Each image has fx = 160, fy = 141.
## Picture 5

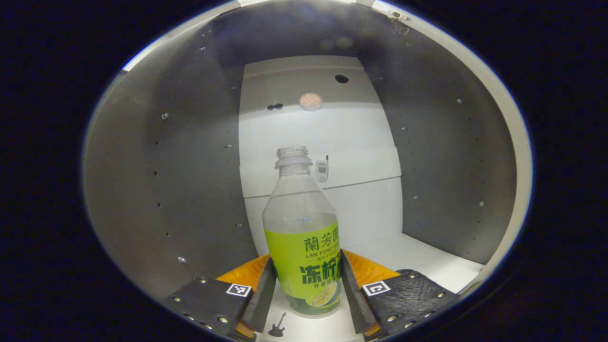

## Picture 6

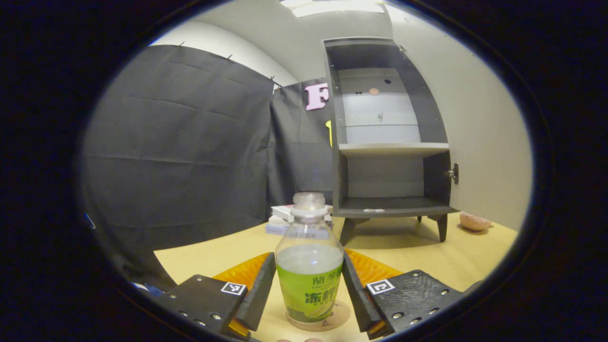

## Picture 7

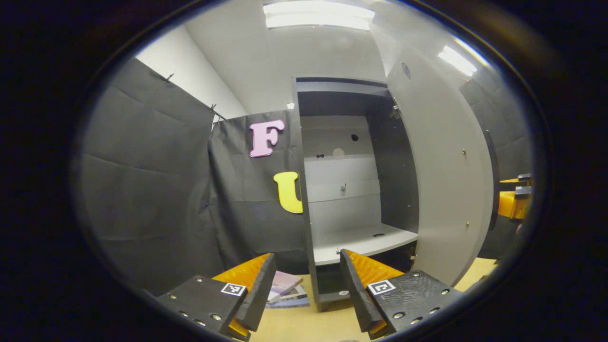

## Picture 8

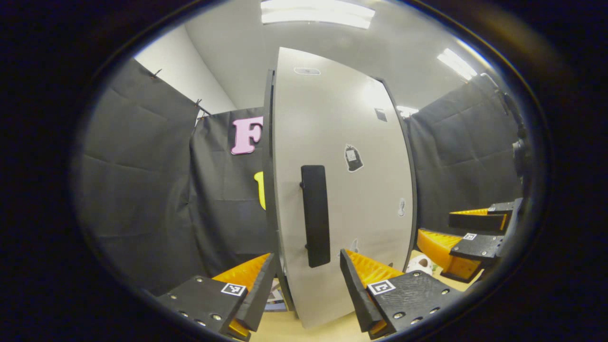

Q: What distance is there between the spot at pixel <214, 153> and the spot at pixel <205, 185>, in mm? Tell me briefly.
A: That's roughly 271 millimeters.
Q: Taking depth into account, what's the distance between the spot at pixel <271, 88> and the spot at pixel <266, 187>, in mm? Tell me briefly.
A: Roughly 319 millimeters in a straight line.
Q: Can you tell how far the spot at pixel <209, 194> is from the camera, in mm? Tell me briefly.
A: 855 millimeters or so.
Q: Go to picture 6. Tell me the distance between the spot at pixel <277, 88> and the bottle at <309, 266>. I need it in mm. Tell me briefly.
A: Roughly 1797 millimeters in a straight line.
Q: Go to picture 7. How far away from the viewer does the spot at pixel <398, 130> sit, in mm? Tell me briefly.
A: It's 481 millimeters away.
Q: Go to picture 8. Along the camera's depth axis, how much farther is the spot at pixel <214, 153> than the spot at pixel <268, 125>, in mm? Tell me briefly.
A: by 618 millimeters
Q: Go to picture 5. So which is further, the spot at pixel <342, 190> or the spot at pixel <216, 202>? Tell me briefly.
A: Looks like the spot at pixel <342, 190>.
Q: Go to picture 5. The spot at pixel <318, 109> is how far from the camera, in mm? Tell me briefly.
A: Close to 331 millimeters.
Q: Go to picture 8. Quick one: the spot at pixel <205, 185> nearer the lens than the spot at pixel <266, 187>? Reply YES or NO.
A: NO
